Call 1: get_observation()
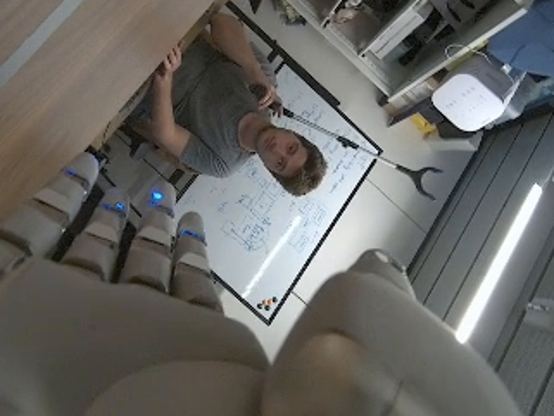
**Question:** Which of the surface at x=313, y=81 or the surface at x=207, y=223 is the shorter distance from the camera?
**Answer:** surface at x=207, y=223

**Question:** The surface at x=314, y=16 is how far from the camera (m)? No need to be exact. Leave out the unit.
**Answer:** 2.6

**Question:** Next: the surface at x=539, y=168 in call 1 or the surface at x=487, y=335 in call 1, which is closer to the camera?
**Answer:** surface at x=487, y=335 in call 1

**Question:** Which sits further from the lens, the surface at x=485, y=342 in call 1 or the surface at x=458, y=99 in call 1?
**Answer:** surface at x=458, y=99 in call 1

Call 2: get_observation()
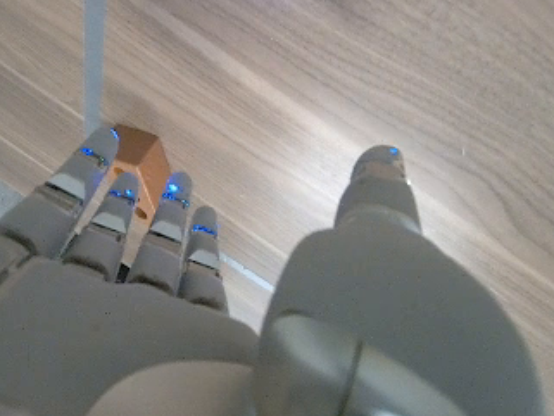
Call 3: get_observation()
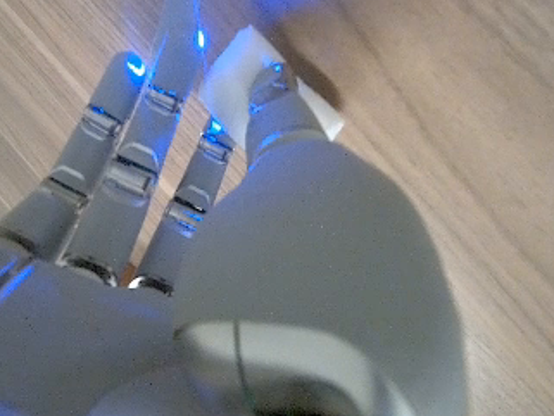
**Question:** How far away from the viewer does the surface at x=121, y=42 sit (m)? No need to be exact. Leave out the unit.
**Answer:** 0.2

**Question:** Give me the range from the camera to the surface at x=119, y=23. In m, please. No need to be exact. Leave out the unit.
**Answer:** 0.2

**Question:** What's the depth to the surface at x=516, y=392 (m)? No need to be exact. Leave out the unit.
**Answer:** 0.2

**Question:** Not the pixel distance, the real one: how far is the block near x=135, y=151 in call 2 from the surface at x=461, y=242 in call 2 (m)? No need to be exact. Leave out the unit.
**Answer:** 0.3

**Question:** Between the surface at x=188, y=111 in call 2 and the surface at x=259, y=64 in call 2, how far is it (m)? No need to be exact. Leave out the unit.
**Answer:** 0.1

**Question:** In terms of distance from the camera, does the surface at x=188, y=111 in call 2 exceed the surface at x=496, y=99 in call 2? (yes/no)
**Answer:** yes

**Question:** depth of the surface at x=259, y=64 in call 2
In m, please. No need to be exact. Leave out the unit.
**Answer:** 0.3

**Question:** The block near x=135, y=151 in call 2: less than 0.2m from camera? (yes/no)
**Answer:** no

